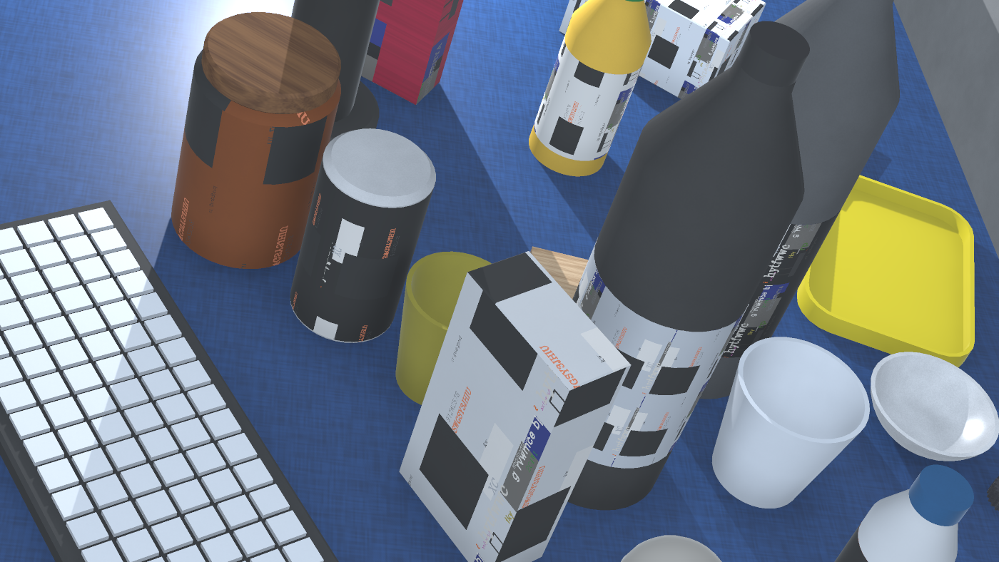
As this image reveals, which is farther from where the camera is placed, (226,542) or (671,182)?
(226,542)

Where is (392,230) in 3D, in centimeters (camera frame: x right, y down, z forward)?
(-6.1, -2.9, 90.9)

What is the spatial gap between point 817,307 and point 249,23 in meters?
0.430

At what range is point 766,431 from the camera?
0.915 metres

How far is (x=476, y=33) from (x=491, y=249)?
0.242m

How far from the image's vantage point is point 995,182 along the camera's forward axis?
163.5 centimetres

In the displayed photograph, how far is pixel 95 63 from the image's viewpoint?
1.101 meters

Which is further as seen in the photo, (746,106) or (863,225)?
(863,225)

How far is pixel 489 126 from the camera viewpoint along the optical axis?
1.164 metres

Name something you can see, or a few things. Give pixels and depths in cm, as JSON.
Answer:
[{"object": "can", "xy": [361, 234], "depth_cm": 90.9}, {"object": "jar", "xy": [255, 139], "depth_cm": 91.7}]

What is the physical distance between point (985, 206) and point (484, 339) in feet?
3.241

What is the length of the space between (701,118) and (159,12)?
0.529m

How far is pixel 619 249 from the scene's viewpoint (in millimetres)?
822

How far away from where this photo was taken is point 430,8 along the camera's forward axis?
1.105 metres

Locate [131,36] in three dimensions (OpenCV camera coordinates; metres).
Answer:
(-0.260, -0.173, 1.131)

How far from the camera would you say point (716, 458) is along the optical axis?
972mm

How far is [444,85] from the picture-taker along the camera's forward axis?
3.885 ft

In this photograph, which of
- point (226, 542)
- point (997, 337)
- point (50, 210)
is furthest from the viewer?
point (997, 337)
